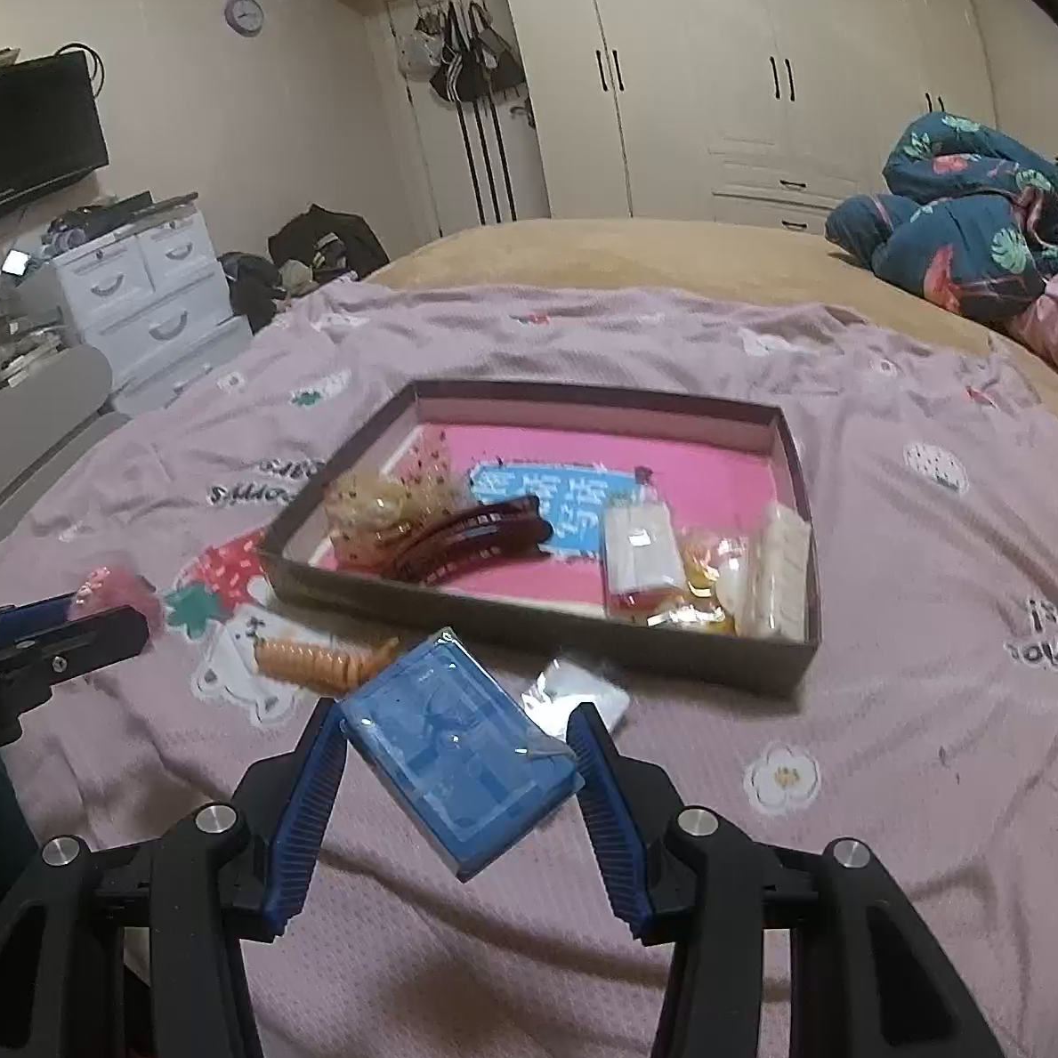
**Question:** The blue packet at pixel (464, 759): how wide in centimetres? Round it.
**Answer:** 3

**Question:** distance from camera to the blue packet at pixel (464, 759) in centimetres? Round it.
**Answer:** 10

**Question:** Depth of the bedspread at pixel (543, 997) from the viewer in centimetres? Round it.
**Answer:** 15

